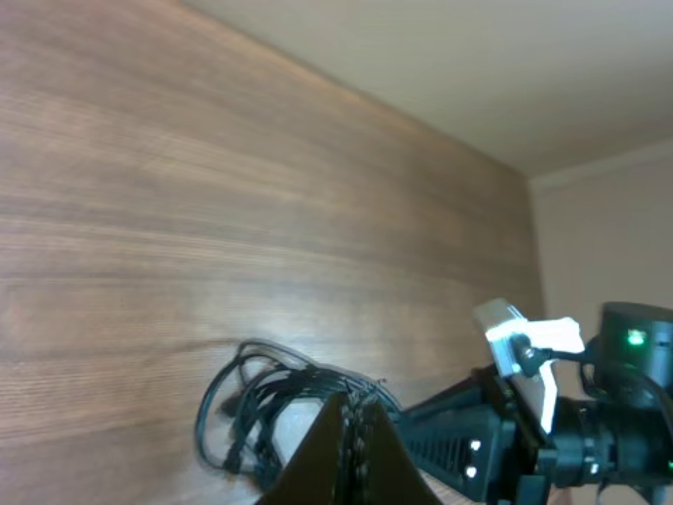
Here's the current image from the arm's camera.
Weighing the point at (568, 439) against the point at (84, 105) for camera distance, the nearer is the point at (568, 439).
The distance between the lens and the point at (520, 415) is 286 millimeters.
The straight-line distance between the point at (520, 415) and the point at (597, 288) is 709 millimeters.
In this image, the depth of the point at (631, 372) is roughly 279 millimeters.
